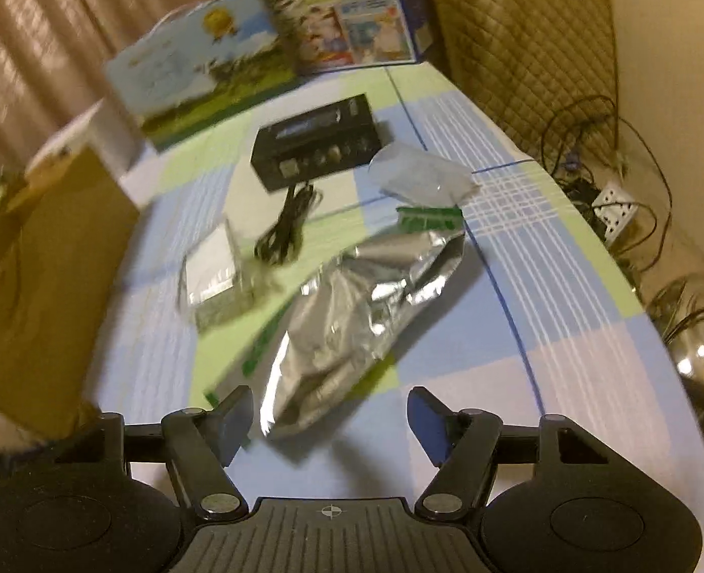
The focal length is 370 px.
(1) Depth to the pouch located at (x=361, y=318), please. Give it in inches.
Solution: 7.5
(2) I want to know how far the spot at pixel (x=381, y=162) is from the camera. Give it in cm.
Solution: 35.5
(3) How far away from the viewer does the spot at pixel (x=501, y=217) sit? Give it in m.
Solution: 0.272
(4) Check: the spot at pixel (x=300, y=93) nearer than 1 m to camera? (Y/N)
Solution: Y
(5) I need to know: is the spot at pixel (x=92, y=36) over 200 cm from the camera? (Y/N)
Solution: N
